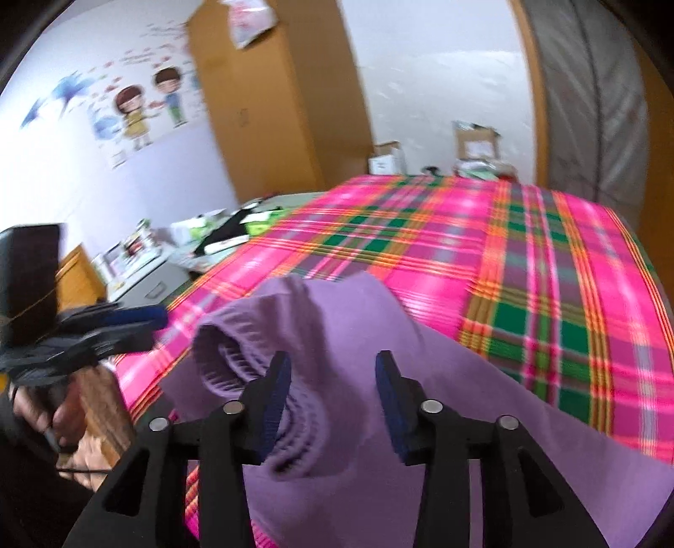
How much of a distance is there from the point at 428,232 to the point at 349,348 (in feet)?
0.792

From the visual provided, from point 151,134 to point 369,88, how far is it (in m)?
1.335

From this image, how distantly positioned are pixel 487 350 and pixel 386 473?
133mm

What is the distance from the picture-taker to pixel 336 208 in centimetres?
53.9

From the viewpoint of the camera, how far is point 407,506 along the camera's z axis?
0.117 metres

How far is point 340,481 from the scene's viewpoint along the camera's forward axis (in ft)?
0.466

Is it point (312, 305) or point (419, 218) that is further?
point (419, 218)

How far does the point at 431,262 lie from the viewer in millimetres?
313

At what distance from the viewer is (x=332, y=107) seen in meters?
1.066

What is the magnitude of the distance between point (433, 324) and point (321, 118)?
1168 mm

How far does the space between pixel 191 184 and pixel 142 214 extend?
38.5 cm

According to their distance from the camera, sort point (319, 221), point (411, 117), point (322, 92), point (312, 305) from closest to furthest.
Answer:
point (312, 305) → point (319, 221) → point (322, 92) → point (411, 117)

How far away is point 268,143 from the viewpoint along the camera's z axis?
1160 mm

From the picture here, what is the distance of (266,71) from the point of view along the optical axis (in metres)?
0.861

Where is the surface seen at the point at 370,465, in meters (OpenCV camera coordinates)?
(0.024, 0.118, 0.147)

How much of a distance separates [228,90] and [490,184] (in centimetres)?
142.4

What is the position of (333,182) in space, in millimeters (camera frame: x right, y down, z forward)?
(-11, -525, 1201)

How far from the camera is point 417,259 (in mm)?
326

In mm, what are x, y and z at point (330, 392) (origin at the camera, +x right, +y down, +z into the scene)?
(-4, 80, 196)

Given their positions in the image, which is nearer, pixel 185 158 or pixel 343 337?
pixel 343 337

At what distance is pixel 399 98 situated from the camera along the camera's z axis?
113.4cm

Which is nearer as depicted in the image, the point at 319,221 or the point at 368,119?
the point at 319,221

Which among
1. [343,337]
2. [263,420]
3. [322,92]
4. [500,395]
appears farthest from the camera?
[322,92]
